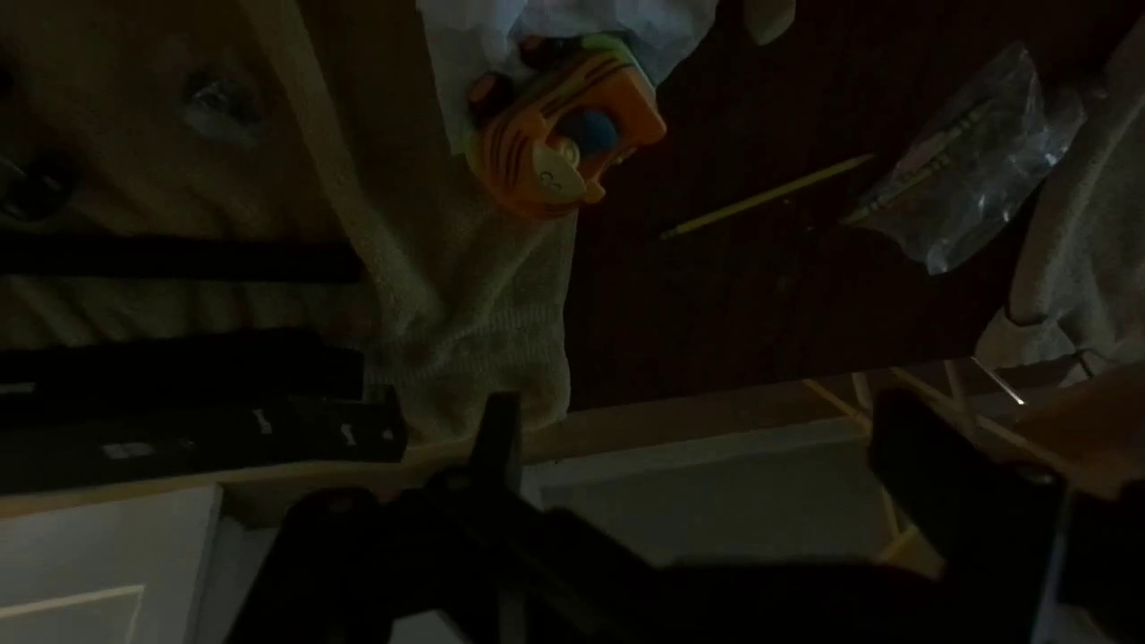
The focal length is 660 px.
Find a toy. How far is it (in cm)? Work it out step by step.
Position in the image: (558, 132)
Opposite edges: (483, 184), (635, 60)
Size in pixels = √((635 - 483)² + (184 - 60)²) = 196 px
Actual size ≈ 11.1 cm
Distance = focal length × actual size / size in pixels = 660 × 11.1 / 196 = 37.4 cm
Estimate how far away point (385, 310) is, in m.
0.475
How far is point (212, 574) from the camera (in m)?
1.591
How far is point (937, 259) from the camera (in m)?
0.528
